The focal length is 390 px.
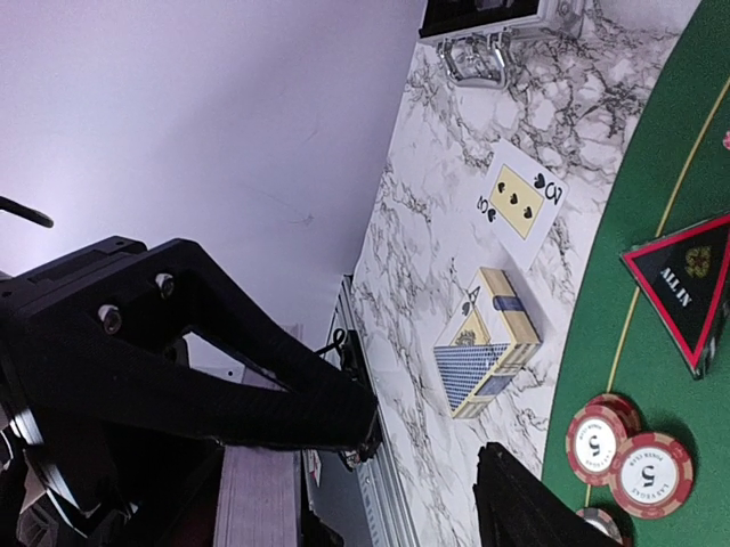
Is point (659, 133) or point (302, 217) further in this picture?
point (302, 217)

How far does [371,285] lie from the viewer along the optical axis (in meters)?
0.54

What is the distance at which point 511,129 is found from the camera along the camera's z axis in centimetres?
25.5

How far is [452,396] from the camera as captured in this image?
270 millimetres

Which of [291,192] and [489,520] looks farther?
[291,192]

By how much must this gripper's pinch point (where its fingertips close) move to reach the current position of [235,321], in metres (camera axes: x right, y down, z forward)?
(-0.033, -0.038, 0.007)

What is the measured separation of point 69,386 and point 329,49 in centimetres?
51.1

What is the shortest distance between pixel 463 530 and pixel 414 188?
340 mm

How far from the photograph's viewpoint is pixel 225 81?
46.4cm

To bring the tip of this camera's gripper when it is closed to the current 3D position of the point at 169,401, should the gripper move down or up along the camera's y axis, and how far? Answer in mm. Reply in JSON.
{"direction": "up", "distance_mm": 27}

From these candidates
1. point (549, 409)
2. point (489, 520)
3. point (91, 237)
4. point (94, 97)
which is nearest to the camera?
point (489, 520)

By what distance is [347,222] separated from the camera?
62.8cm

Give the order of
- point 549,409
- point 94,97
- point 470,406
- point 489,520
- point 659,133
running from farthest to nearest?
point 94,97 > point 470,406 > point 549,409 > point 659,133 > point 489,520

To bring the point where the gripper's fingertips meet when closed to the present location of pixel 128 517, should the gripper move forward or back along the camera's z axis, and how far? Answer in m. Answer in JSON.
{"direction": "forward", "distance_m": 0.019}

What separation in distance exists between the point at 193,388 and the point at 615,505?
0.19m

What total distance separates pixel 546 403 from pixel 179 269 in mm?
203

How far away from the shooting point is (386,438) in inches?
16.92

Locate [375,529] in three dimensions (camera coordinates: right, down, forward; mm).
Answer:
(25, 323, 418)

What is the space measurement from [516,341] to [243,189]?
466 mm

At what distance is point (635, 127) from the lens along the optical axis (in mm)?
149

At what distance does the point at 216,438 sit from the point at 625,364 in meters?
0.17

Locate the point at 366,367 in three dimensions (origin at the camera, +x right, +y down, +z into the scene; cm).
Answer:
(1.5, 13.2, 52.7)

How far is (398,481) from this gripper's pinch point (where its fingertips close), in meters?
0.34

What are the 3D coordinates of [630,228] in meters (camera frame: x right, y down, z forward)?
(0.131, -0.020, 0.155)

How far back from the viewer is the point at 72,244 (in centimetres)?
55.1

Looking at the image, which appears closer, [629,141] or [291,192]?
[629,141]

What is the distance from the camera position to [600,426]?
0.485 feet
